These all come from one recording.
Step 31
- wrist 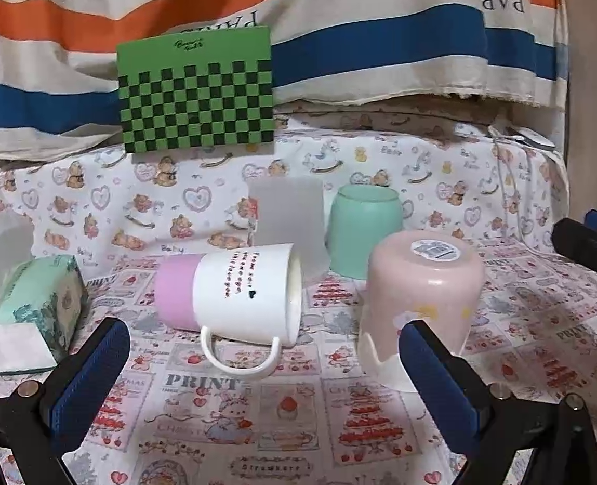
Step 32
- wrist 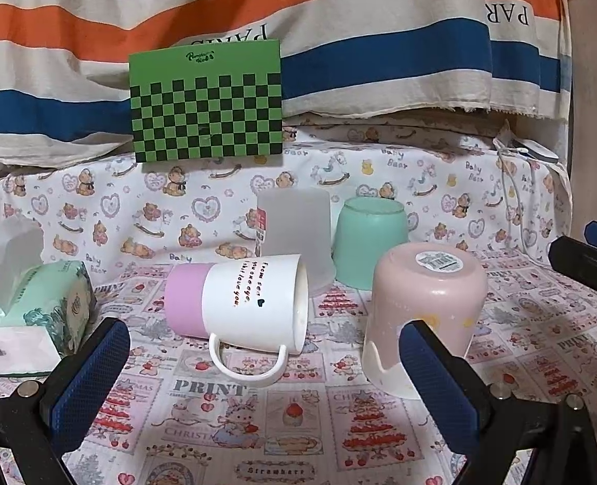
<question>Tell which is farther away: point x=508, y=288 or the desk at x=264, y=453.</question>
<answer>point x=508, y=288</answer>
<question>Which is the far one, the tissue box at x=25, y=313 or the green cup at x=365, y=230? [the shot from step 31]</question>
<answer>the green cup</answer>
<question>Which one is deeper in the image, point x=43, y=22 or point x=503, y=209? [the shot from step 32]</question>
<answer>point x=503, y=209</answer>
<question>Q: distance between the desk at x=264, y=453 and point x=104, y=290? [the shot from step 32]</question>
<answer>28.4 cm</answer>
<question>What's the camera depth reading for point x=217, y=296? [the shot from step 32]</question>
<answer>22.9 cm</answer>
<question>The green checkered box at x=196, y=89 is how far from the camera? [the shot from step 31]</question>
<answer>30.2 cm</answer>
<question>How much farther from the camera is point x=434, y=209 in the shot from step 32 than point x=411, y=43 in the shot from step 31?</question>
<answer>9.1 cm</answer>
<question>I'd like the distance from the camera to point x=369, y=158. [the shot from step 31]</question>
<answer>38.2 cm</answer>
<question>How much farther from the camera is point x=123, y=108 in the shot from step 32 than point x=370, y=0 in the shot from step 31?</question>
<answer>4.9 cm</answer>
